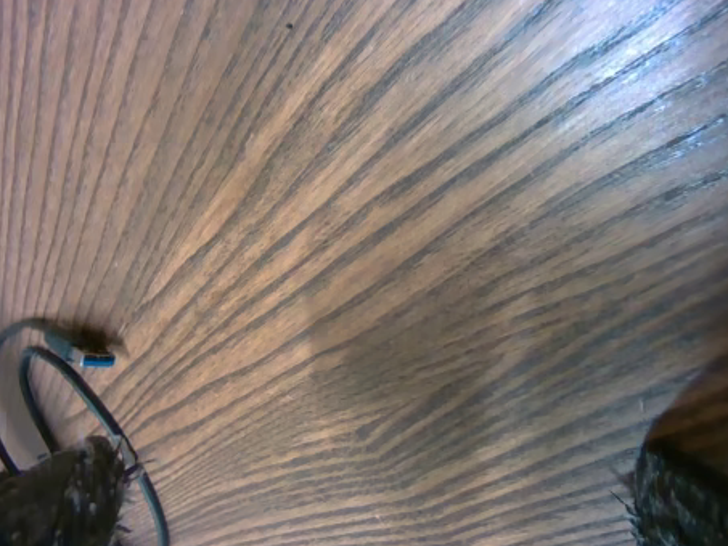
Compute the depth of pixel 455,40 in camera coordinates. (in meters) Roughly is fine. Estimated at 0.09 meters.
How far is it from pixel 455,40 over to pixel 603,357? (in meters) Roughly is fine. Looks like 0.06 meters.
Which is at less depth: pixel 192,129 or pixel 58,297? pixel 192,129
